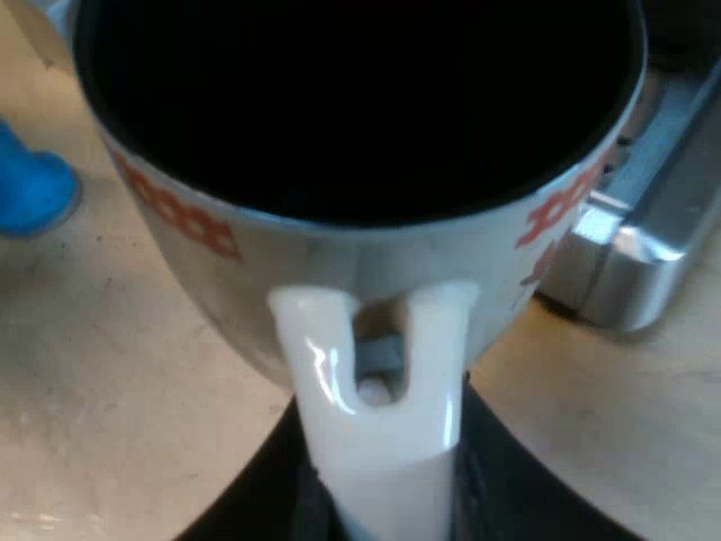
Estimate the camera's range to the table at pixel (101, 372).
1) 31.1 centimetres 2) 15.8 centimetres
1) 31.1 centimetres
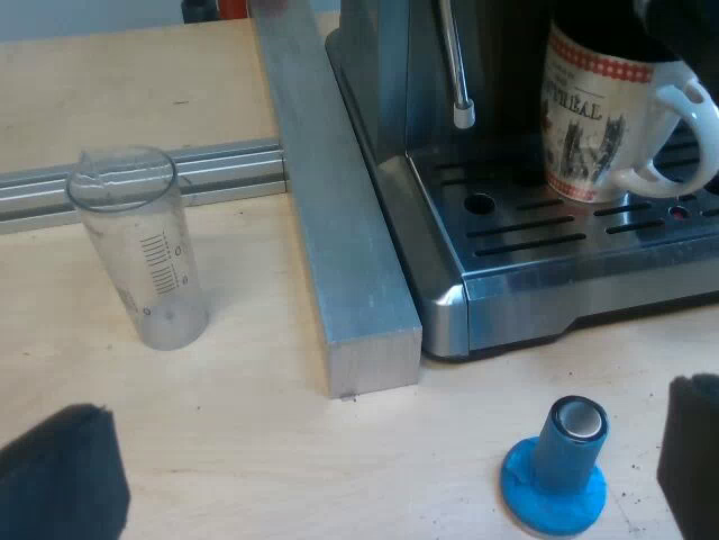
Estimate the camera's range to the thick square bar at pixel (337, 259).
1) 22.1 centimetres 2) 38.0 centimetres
2) 38.0 centimetres
